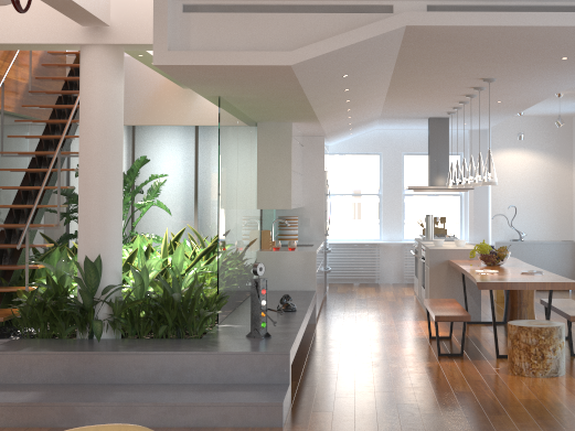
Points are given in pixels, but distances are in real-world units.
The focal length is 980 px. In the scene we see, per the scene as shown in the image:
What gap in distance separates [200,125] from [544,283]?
503 centimetres

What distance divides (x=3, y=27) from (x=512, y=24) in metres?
3.82

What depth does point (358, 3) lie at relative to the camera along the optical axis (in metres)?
6.30

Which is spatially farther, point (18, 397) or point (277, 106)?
point (277, 106)

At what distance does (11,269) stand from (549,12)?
4807 millimetres

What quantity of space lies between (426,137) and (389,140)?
624 mm

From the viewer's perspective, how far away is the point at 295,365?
8.38 metres

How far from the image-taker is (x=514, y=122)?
50.4ft

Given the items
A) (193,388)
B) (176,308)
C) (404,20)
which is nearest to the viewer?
(404,20)

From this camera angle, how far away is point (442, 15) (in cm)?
613

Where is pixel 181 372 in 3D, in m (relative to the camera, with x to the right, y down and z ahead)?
(-0.71, 1.06, 6.81)

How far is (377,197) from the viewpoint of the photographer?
16.2 metres

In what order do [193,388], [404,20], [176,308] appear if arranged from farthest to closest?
[176,308] → [193,388] → [404,20]

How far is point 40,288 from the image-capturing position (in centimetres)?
828

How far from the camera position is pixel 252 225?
1072 cm

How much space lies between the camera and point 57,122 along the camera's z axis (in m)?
9.84

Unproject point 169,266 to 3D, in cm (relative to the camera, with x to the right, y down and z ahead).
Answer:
(-95, 41, 808)

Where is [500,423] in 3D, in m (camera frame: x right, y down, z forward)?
(1.34, 1.31, 6.16)

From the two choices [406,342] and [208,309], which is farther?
[406,342]

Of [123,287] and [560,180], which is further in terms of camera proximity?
[560,180]

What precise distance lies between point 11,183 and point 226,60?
16.0 ft

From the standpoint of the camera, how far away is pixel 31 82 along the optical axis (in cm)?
1033

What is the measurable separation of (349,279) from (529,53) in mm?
9182
